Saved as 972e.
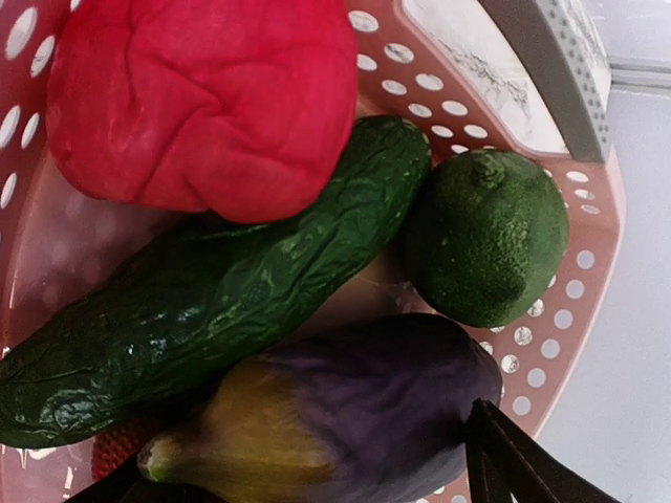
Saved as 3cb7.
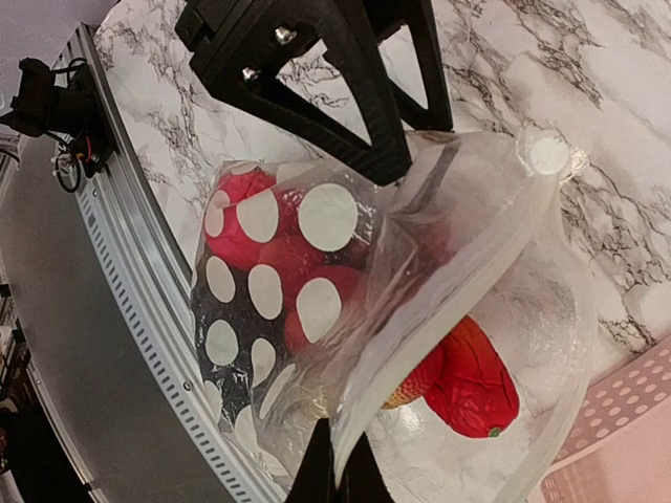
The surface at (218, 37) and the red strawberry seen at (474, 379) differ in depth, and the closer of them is the surface at (218, 37).
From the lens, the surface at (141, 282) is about 38 cm away.
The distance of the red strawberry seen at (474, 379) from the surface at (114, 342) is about 43 cm.
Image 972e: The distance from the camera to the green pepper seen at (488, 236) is 9 cm.
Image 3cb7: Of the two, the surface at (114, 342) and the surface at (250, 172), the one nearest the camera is the surface at (250, 172).
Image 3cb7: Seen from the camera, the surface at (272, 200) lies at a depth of 18 cm.
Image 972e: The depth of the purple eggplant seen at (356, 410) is 7 cm.
